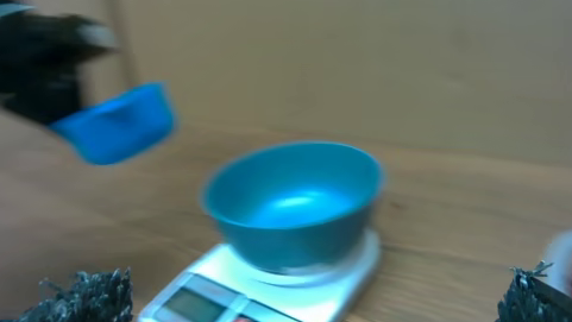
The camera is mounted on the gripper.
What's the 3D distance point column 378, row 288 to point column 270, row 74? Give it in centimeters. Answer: around 51.6 centimeters
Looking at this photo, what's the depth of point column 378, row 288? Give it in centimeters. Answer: around 35.8 centimeters
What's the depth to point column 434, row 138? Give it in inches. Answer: around 24.2 inches
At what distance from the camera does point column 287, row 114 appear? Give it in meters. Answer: around 0.782 meters
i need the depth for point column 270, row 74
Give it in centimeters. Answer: around 76.8 centimeters
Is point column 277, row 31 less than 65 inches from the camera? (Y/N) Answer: Y
